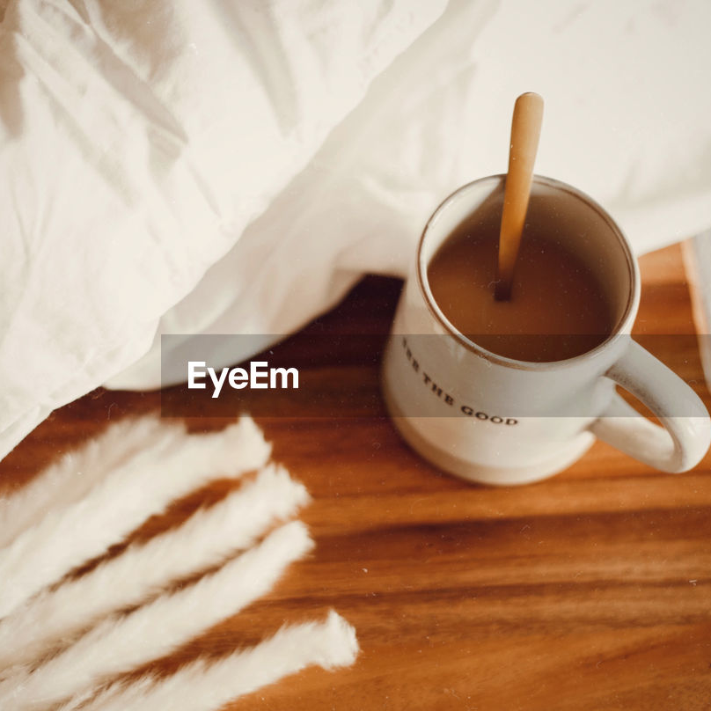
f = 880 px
Input: Can I get the width of the mug handle?
a. 7cm
b. 3cm
Output: b
Input: How much jaw opening does the white ceramic mug require?
a. 12cm
b. 17cm
Output: a
Input: From the camera, how far is the white ceramic mug?
a. 14cm
b. 30cm
Output: b
